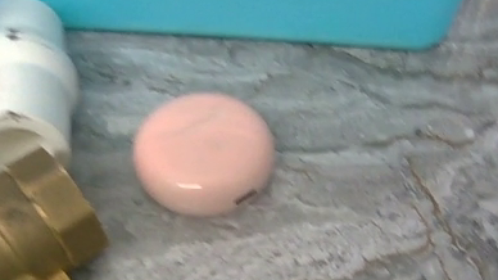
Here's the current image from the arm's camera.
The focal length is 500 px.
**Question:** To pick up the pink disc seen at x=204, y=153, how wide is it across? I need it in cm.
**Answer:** roughly 4.7 cm

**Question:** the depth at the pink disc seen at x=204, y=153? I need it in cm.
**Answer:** The depth is 16.6 cm.

